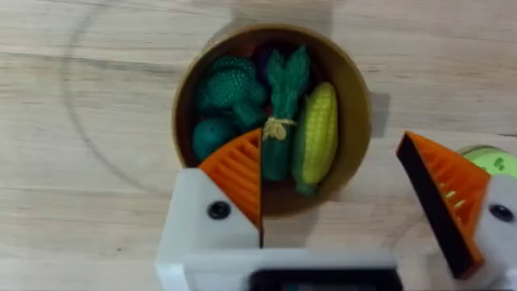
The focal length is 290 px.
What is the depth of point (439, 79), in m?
0.304
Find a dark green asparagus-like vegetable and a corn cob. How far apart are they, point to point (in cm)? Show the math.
Dark green asparagus-like vegetable: at (282, 105), depth ≈ 24.1 cm
Corn cob: at (317, 132), depth ≈ 24.2 cm
Offset in the image plane ≈ 3.7 cm
Depth offset = 24.2 − 24.1 = 0.1 cm
Straight-line distance = √(offset in the image plane² + depth offset²) = √(3.7² + 0.1²) = 3.7 cm
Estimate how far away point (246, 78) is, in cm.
23.6
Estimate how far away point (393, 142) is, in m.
0.313
